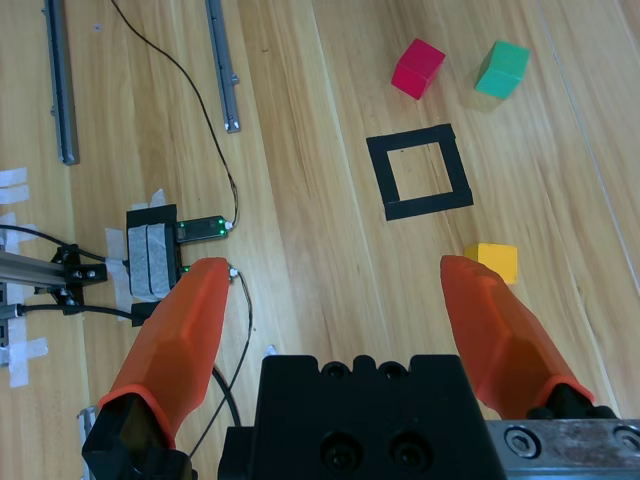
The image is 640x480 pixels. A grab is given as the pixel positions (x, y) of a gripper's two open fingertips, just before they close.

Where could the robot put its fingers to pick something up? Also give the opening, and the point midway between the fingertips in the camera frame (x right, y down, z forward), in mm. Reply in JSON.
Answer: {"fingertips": [[471, 67], [522, 84]], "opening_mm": 63, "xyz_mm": [211, -205, 461]}

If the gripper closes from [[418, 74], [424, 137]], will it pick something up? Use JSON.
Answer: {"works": false, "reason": "finger_hits_object"}

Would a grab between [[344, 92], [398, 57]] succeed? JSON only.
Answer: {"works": false, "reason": "finger_hits_object"}

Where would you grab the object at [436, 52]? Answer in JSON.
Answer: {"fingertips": [[393, 62], [437, 89]]}

